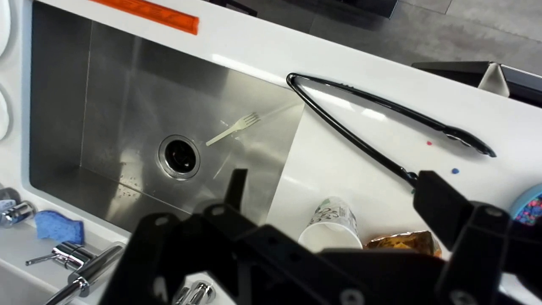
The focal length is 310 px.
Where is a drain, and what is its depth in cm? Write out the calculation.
Position in the image: (178, 151)
Edges: (163, 141), (195, 173)
Size in the image = sqrt((195 - 163)**2 + (173 - 141)**2) = 45 px
Real size ~ 11.8 cm
Distance from the camera = focal length * real size / size in the image = 310 * 11.8 / 45 = 81.3 cm
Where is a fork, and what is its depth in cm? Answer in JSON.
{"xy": [251, 119], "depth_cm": 70.5}
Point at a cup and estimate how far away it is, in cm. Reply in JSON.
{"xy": [330, 232], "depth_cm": 41.8}
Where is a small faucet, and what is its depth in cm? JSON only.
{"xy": [95, 266], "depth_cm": 60.7}
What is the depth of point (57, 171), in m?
0.800
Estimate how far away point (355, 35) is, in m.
1.273
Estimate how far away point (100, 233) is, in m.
0.691
